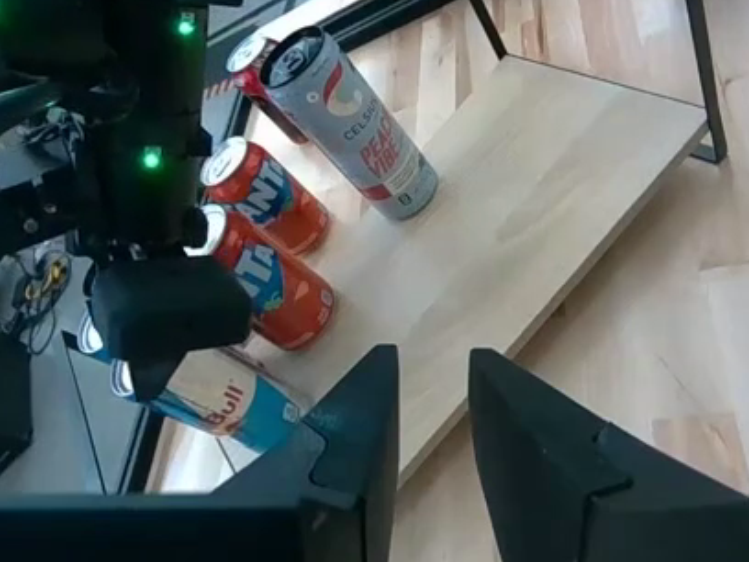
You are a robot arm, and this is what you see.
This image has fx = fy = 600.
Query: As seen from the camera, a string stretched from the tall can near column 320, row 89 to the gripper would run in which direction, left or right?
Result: Right.
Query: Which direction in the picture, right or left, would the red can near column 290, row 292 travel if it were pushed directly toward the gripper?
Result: Right.
